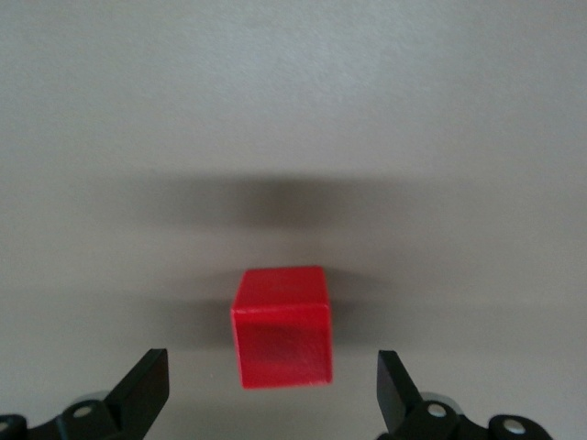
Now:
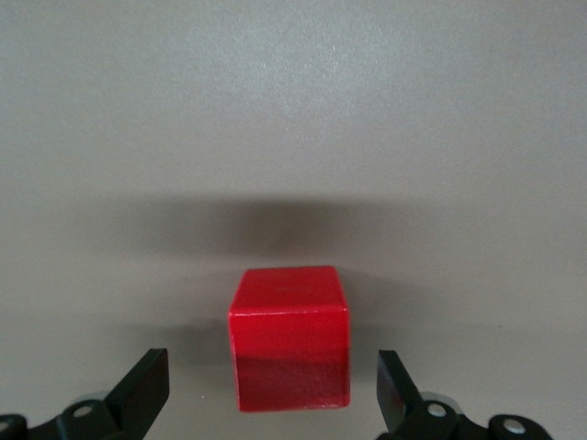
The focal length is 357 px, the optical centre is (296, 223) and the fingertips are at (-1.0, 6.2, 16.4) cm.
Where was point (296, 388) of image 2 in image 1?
[288, 369]
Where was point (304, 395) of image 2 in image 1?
[294, 375]
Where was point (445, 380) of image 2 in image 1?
[437, 358]
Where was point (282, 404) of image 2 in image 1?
[278, 382]
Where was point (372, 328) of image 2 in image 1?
[365, 304]
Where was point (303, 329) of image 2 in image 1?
[293, 322]
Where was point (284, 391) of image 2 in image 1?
[279, 372]
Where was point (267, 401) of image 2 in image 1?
[265, 380]
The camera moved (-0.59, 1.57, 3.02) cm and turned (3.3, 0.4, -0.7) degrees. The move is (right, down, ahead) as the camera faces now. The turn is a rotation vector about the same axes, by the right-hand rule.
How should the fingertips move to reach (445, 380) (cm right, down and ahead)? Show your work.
Same point in image 1: (437, 358)
Lens distortion: small
With the camera's turn undone = (437, 358) rotated by (-3.3, -0.4, 0.7) degrees = (436, 383)
Shift in x = 436 - 445 = -9 px, too small to triangulate
Estimated depth ≈ 20.3 cm
Right of the camera = (x - centre x) × depth / focal length = (445 - 296) × 20.3 / 357 = 8.5 cm
Down from the camera = (y - centre y) × depth / focal length = (380 - 223) × 20.3 / 357 = 8.9 cm
From the fingertips = (right, down, depth) - fingertips = (8.5, 8.9, 20.3) - (-1.0, 6.2, 16.4) = (9.5, 2.7, 3.9) cm
Would the fingertips close on that exact spot? no
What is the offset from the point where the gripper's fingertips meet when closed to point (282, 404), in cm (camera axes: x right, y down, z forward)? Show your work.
Same point in image 1: (278, 382)
Lens distortion: small
With the camera's turn undone = (278, 382) rotated by (-3.3, -0.4, 0.7) degrees = (273, 407)
Shift in x = 273 - 282 = -9 px, too small to triangulate
Estimated depth ≈ 14.6 cm
Right of the camera = (x - centre x) × depth / focal length = (282 - 296) × 14.6 / 357 = -0.6 cm
Down from the camera = (y - centre y) × depth / focal length = (404 - 223) × 14.6 / 357 = 7.4 cm
From the fingertips = (right, down, depth) - fingertips = (-0.6, 7.4, 14.6) - (-1.0, 6.2, 16.4) = (0.4, 1.2, -1.8) cm
Would the fingertips close on that exact spot? maybe
